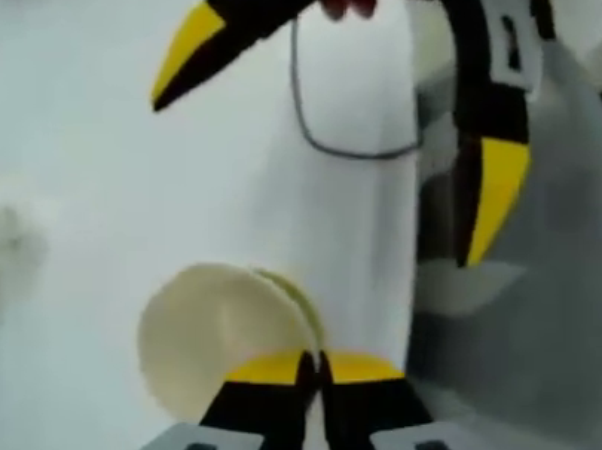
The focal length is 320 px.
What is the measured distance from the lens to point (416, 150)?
0.279 metres

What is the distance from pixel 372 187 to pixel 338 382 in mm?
199

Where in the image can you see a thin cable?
[315, 143]

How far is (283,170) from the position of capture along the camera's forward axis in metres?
0.257

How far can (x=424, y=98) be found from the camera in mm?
297

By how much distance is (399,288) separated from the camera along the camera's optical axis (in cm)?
24.5

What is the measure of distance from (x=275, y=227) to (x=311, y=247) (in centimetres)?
3.1

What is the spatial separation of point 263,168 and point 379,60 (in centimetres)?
18.1

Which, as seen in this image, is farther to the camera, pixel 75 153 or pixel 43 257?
pixel 75 153

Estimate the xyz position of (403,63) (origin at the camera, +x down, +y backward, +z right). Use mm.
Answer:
(-179, -305, 113)

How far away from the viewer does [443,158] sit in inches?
11.35

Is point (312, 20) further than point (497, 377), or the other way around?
point (312, 20)

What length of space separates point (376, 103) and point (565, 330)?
0.861ft

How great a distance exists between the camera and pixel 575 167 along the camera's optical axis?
0.177 m

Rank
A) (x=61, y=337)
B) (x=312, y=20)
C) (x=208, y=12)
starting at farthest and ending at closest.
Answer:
(x=312, y=20)
(x=61, y=337)
(x=208, y=12)

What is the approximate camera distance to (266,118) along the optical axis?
26.7 cm

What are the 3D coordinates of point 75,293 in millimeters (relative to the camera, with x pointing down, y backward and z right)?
(58, -210, -188)

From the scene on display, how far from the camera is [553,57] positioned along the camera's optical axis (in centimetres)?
17.4
